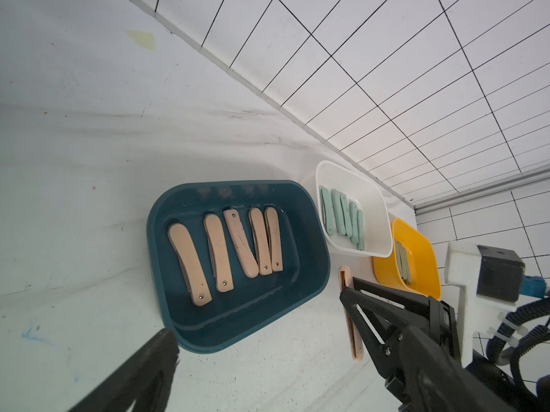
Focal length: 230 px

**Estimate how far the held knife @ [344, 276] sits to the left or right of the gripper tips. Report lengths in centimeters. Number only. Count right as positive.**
7.0

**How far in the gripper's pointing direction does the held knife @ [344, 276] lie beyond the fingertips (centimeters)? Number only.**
14.1

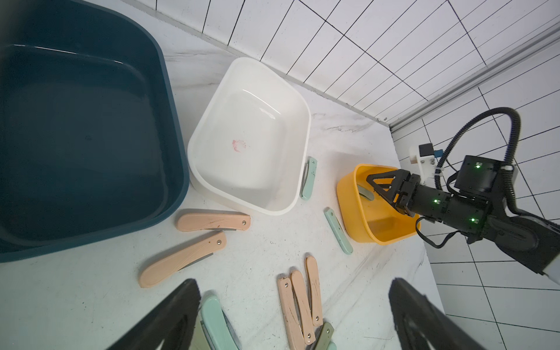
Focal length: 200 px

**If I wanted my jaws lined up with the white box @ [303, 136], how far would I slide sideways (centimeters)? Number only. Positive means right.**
2.5

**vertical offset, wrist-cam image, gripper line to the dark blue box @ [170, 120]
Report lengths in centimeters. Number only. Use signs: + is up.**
3.7

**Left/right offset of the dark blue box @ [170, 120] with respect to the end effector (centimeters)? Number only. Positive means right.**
-14.2

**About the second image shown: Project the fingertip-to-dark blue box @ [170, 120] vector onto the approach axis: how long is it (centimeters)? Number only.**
17.5

